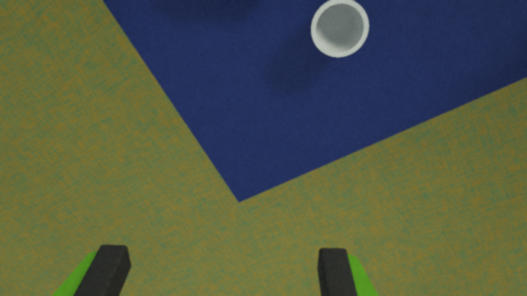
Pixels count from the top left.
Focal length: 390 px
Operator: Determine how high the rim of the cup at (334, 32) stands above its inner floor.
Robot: 4.1 centimetres
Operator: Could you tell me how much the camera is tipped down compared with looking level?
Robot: 64 deg
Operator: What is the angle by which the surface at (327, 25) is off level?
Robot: 0 deg
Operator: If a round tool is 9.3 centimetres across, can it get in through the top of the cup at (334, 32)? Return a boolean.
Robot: false
